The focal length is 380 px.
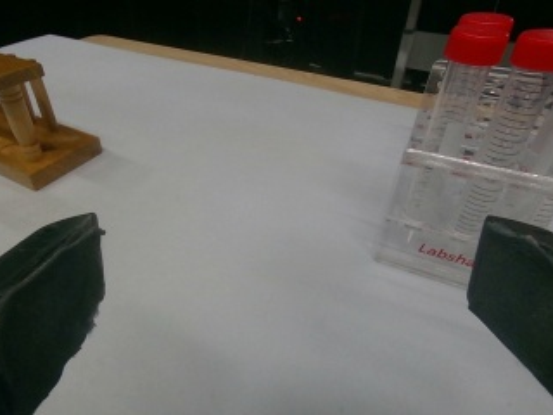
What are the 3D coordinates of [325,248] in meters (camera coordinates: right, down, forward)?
(0.030, 0.025, 0.235)

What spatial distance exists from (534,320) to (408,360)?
0.386 ft

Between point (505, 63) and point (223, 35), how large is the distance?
1531 mm

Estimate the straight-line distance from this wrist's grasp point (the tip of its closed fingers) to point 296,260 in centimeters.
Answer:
11.6

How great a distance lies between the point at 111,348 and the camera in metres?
0.174

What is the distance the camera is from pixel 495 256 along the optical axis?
0.269ft

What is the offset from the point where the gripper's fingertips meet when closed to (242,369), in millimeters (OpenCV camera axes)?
(-15, 68, 59)

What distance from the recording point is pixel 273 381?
168mm

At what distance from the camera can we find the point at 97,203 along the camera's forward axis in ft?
0.849

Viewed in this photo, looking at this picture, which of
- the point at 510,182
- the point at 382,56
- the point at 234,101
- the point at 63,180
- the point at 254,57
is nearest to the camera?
the point at 510,182

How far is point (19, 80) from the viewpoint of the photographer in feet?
0.755

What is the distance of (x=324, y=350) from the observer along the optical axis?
181 mm

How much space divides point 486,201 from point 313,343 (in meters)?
0.106

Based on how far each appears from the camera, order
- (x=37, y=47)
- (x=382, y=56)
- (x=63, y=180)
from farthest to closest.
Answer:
(x=382, y=56) > (x=37, y=47) > (x=63, y=180)

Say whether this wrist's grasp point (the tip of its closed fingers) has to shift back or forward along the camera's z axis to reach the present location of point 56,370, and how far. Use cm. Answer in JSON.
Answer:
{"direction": "back", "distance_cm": 4.9}

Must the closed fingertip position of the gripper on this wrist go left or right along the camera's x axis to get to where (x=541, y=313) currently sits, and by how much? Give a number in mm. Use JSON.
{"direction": "right", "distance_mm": 49}

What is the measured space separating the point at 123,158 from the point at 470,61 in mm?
256

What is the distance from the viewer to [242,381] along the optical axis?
6.57 inches

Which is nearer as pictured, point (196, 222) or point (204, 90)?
point (196, 222)

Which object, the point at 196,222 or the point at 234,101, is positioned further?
the point at 234,101

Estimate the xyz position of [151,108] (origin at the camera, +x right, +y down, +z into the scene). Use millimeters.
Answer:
(-132, -105, 385)

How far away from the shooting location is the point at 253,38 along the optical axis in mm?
1543

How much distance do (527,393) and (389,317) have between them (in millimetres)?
62

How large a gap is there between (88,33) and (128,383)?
63.46 inches

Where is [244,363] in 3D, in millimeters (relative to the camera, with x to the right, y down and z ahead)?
(-15, 73, 174)

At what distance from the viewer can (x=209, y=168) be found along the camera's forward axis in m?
0.298

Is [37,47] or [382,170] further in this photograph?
[37,47]
